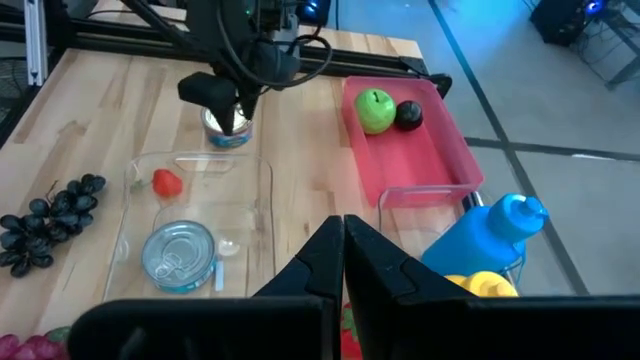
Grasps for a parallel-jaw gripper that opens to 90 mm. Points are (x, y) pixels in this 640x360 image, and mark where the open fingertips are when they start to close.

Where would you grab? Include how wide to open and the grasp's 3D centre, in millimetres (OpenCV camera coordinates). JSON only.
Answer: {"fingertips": [[146, 194], [189, 181]], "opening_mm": 59, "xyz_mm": [-218, 15, 474]}

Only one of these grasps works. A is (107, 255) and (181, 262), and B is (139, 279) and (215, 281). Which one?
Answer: B

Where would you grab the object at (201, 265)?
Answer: [[140, 270], [214, 279]]

